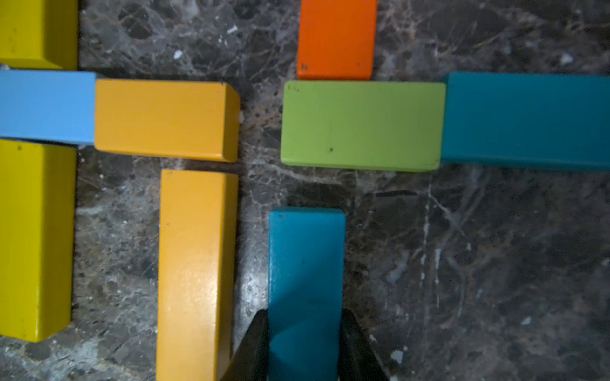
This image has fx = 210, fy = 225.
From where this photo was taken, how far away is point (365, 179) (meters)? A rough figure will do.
Estimated at 0.10 m.
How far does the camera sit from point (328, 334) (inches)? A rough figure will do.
Its depth is about 3 in.
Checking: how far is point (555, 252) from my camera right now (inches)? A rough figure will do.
About 4 in.
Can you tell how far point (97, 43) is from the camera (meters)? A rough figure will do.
Estimated at 0.11 m.
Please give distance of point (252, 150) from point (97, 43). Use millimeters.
The distance is about 96 mm.
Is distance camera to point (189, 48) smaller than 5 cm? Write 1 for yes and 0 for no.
0
